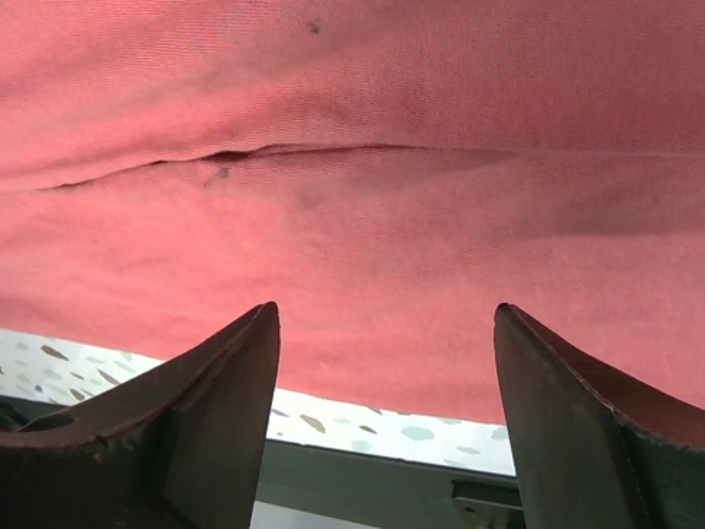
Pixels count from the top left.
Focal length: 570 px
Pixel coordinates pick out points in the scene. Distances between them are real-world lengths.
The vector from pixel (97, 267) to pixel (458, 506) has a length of 0.23 meters.
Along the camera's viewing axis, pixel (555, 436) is 0.09 meters out.
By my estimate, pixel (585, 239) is 0.15 meters from the camera.
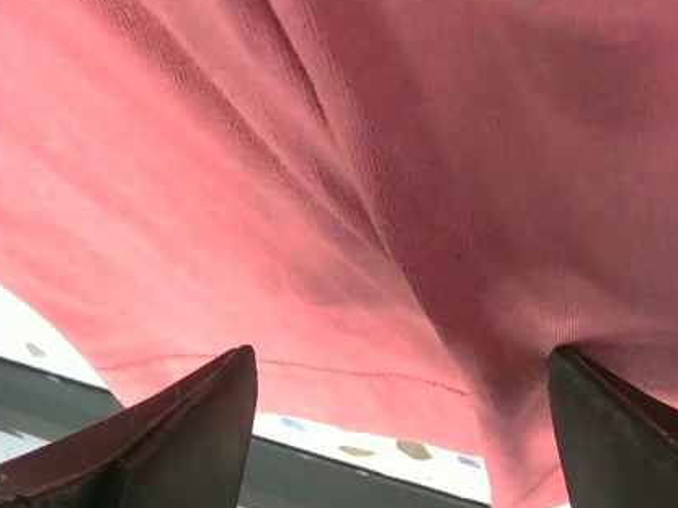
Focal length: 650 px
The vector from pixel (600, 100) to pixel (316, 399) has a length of 0.13 meters.
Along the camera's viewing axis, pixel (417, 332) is 0.15 meters out.
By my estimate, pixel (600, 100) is 0.09 meters from the camera.
